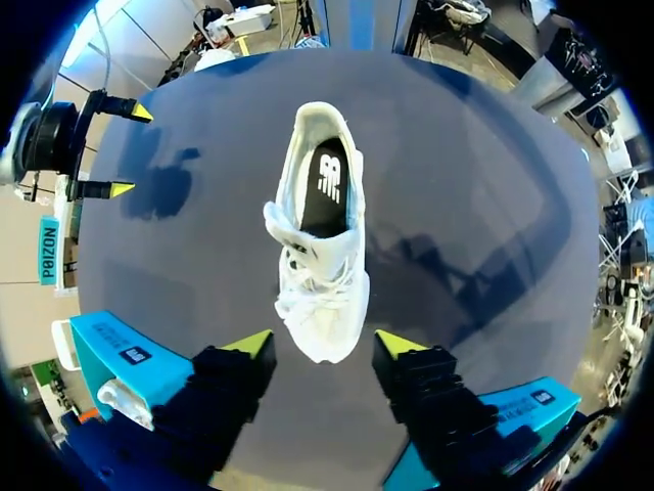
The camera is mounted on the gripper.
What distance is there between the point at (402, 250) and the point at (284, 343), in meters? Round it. 0.21
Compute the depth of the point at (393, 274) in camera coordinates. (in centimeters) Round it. 28
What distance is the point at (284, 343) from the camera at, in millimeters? 286
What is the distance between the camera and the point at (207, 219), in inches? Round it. 12
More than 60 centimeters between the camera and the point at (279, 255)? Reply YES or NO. NO
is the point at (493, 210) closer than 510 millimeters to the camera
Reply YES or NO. YES
